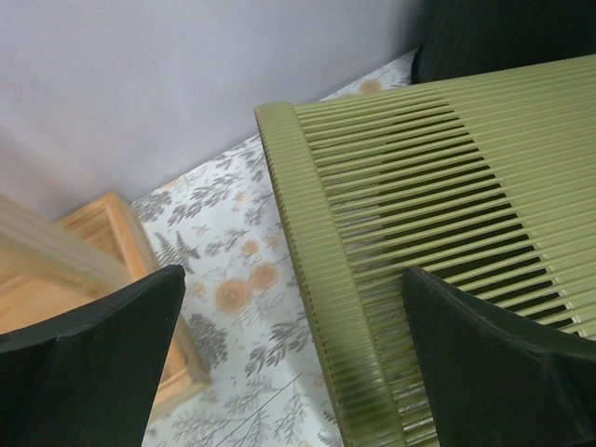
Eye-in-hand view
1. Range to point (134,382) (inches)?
Around 4.2 in.
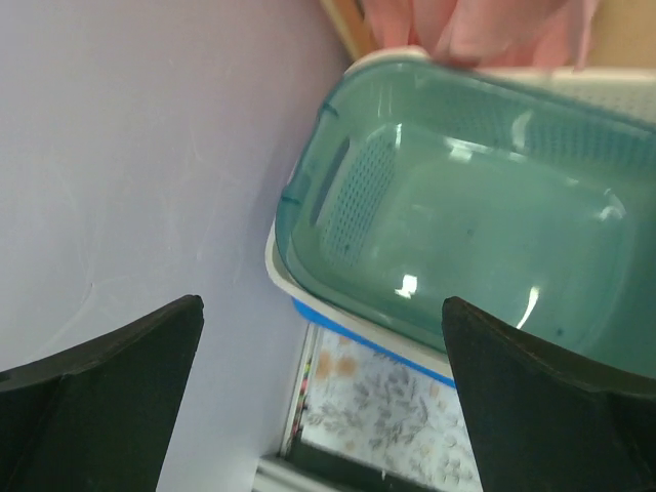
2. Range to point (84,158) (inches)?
Around 12.4 in.
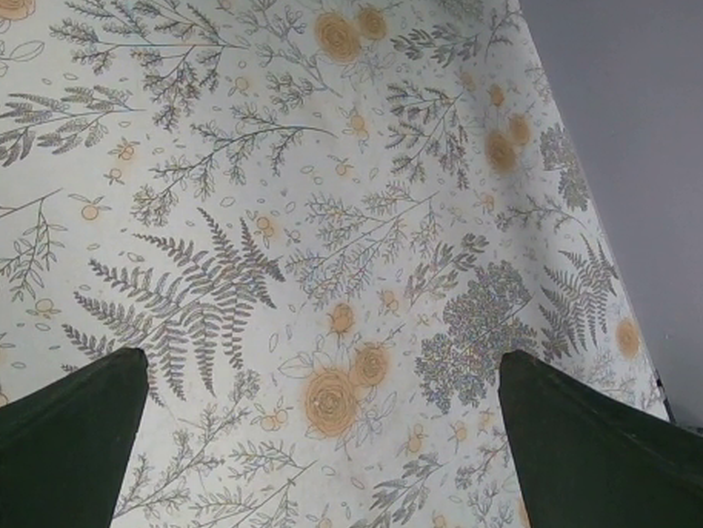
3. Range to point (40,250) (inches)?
Around 12.0 in.
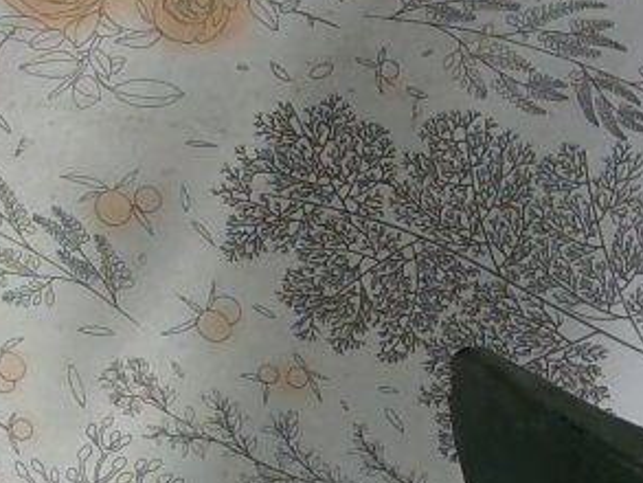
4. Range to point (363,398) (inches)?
Around 10.6 in.
